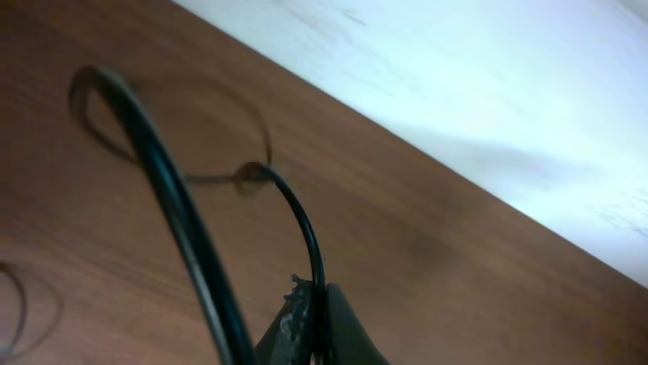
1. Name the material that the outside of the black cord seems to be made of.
Rubber or plastic
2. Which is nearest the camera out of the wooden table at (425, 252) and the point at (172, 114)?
The point at (172, 114)
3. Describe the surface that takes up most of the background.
A flat brown surface
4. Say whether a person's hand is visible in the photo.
No, there isn't one.
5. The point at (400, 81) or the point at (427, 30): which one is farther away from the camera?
The point at (400, 81)
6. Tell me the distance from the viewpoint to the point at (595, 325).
68.4 centimeters
